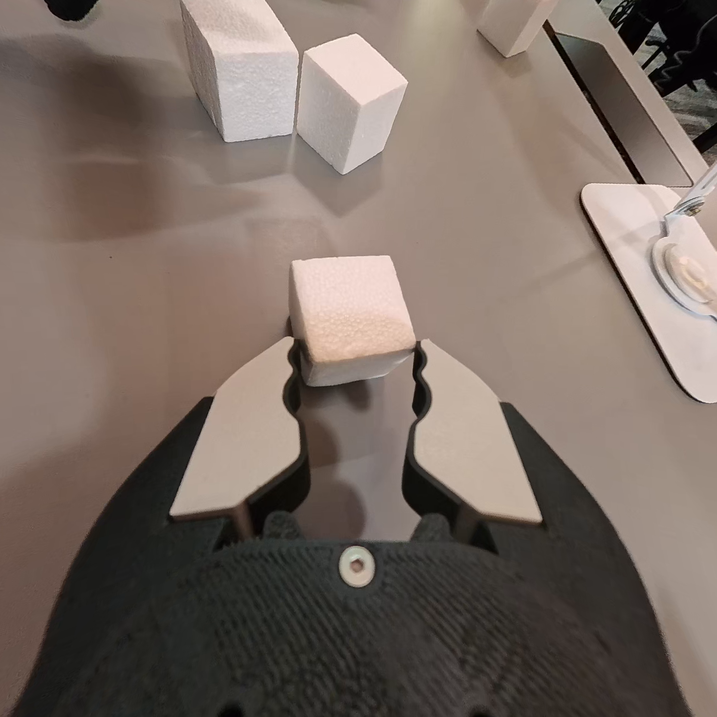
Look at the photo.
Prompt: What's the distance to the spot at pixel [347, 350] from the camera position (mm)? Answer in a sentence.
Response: The spot at pixel [347, 350] sits 125 millimeters from the camera.

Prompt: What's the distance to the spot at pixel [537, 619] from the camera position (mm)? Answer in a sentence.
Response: The spot at pixel [537, 619] sits 45 millimeters from the camera.

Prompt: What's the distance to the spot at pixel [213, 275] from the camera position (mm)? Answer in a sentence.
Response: The spot at pixel [213, 275] sits 170 millimeters from the camera.

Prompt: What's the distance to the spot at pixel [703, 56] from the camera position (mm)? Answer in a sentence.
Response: The spot at pixel [703, 56] sits 1123 millimeters from the camera.

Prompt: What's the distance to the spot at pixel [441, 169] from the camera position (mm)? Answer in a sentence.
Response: The spot at pixel [441, 169] sits 253 millimeters from the camera.

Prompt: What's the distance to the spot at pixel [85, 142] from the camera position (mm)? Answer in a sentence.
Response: The spot at pixel [85, 142] sits 174 millimeters from the camera.

